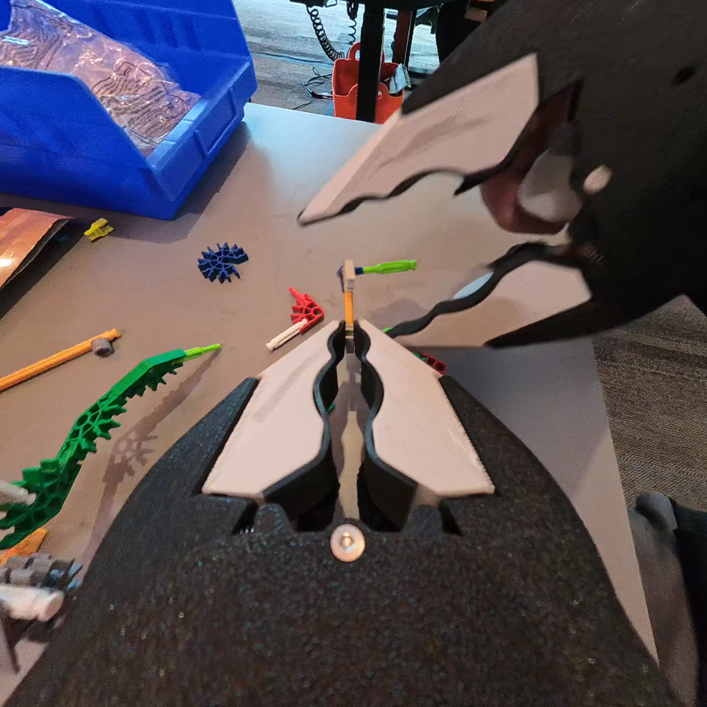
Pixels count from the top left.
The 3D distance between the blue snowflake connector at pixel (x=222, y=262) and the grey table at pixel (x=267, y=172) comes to 130 millimeters.
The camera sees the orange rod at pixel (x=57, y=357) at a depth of 188 millimeters.
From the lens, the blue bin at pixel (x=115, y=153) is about 202 millimeters away.
